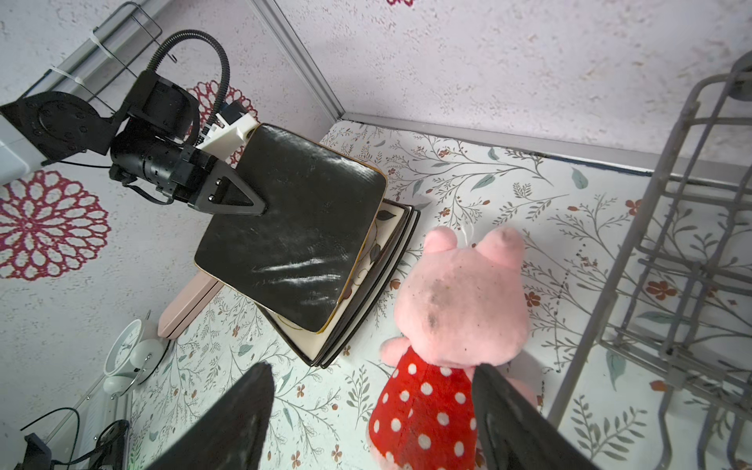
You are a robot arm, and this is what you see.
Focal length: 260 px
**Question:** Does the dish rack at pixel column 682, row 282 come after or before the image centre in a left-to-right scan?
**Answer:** After.

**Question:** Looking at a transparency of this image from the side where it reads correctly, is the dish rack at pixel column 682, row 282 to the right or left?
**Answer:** Right.

